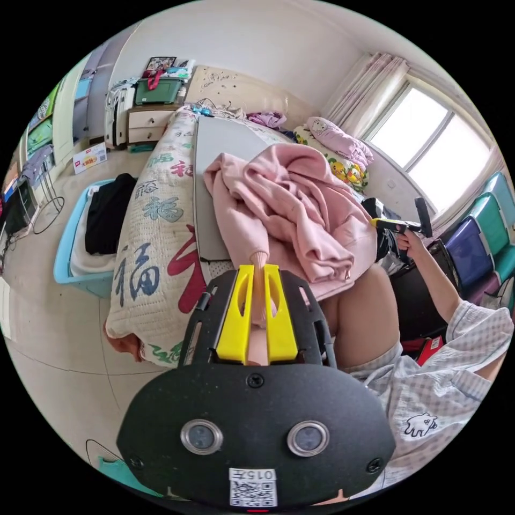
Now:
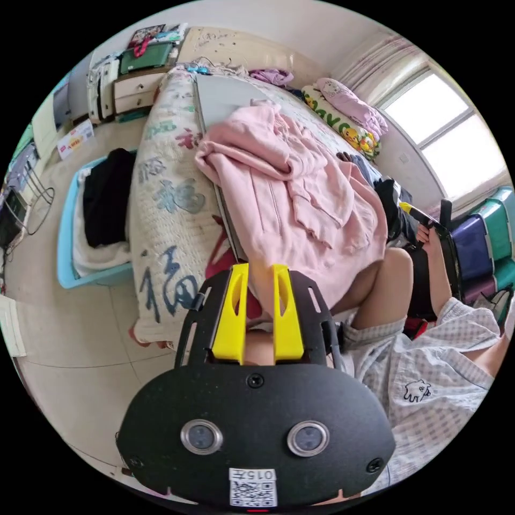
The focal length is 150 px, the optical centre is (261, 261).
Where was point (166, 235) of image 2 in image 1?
[144, 235]
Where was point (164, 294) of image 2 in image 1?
[131, 280]
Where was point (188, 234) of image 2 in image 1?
[162, 236]
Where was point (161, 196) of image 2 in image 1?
[149, 208]
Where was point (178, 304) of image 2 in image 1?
[140, 289]
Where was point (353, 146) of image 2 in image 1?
[340, 178]
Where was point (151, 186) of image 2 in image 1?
[143, 201]
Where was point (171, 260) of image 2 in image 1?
[143, 253]
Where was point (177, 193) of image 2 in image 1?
[161, 207]
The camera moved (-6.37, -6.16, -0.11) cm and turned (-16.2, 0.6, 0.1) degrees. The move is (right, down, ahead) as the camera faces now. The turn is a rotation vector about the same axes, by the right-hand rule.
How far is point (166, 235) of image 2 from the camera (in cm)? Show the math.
Match in image 1: (144, 235)
Lens distortion: too large to triangulate
Depth ≈ 18.2 cm
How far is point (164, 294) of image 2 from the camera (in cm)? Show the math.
Match in image 1: (131, 280)
Lens distortion: too large to triangulate
Depth ≈ 16.6 cm
